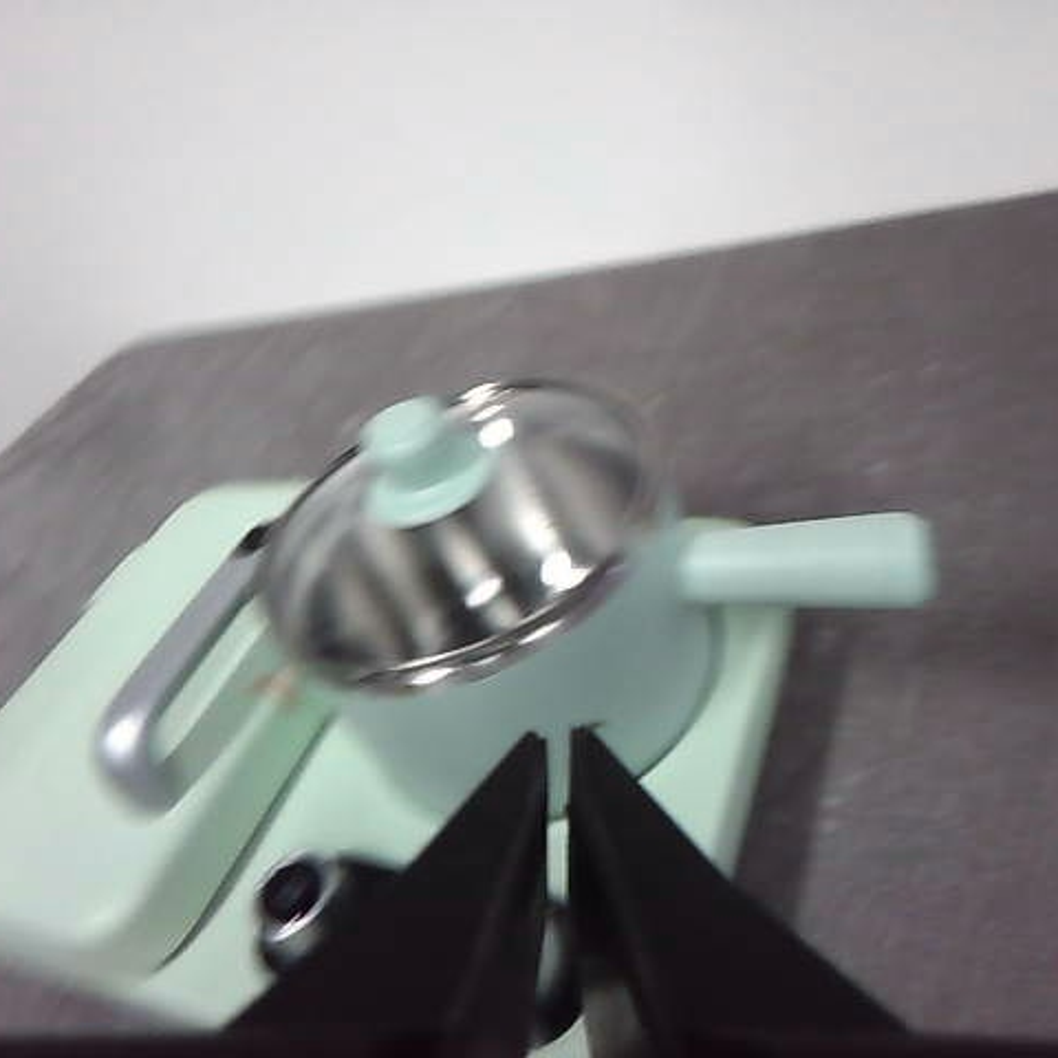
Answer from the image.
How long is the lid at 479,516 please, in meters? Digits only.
0.149
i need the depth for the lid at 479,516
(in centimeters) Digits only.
34.8
